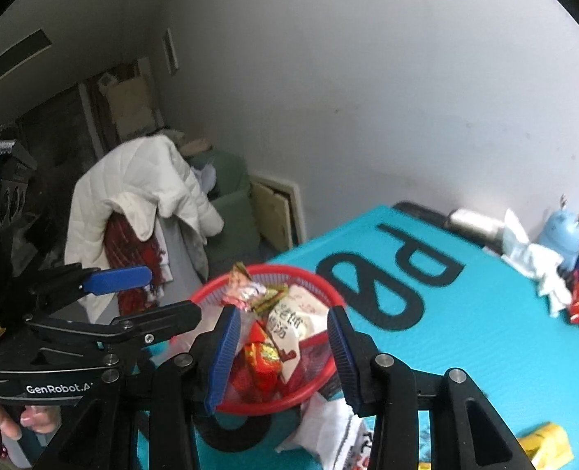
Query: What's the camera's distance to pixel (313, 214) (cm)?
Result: I'd estimate 89.9 cm.
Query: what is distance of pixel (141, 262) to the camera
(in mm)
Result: Roughly 664 mm.
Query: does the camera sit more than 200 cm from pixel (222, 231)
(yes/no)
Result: No.
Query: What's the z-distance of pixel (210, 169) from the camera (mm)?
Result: Somewhere near 1104 mm.
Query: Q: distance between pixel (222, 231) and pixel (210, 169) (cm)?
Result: 30.0 cm
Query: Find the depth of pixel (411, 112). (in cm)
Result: Maybe 42.5 cm.
